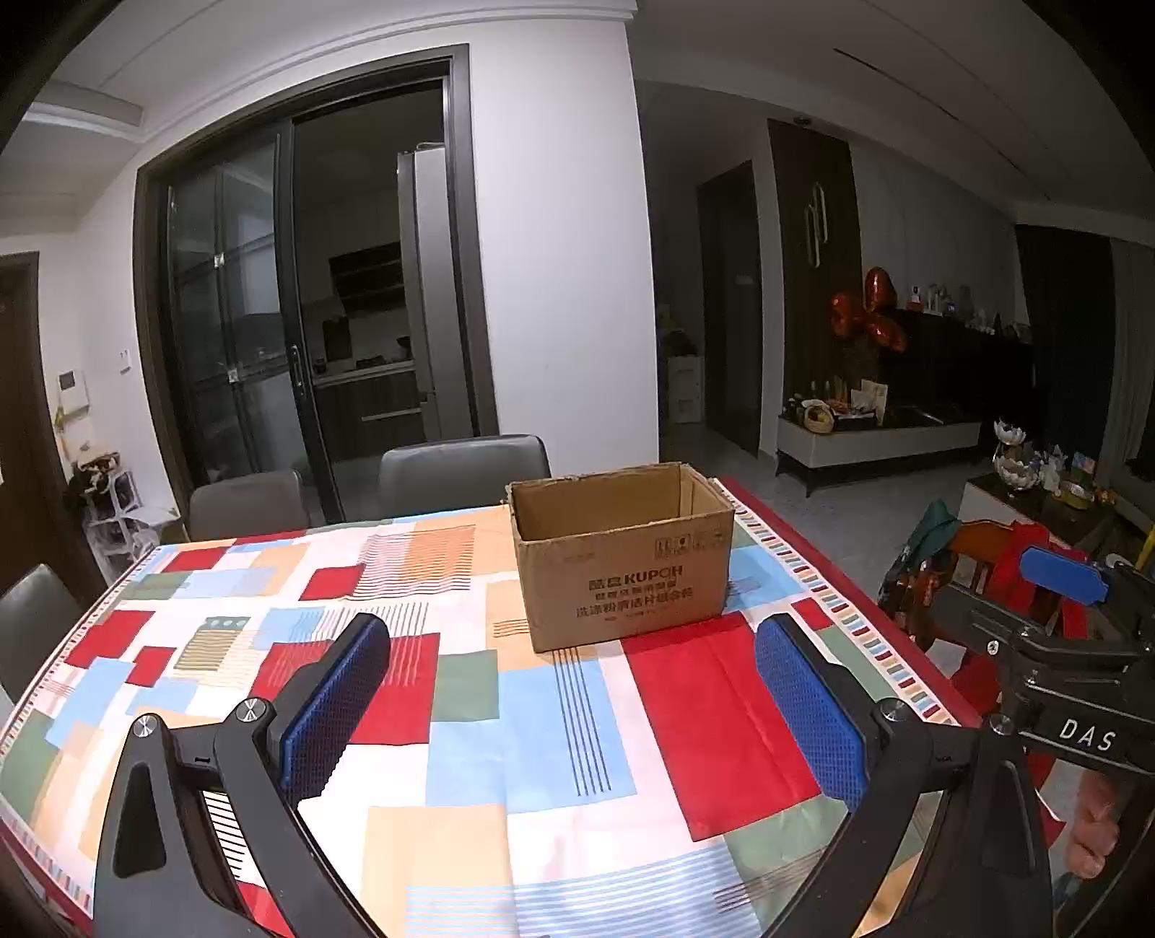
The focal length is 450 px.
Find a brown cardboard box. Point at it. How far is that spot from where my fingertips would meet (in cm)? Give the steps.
Where the fingertips would meet: pixel (571, 606), depth ≈ 13.1 cm
Brown cardboard box: pixel (627, 552), depth ≈ 44.3 cm
Forward = object depth - fingertip depth = 44.3 - 13.1 = 31.2 cm
Right of the fingertips ≈ 5.6 cm
Down from the fingertips ≈ 2.7 cm
Distance = √(forward² + right² + down²) = √(31.2² + 5.6² + 2.7²) = 31.8 cm
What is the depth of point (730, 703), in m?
0.391
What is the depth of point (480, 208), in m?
1.259
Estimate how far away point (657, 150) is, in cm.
279.6
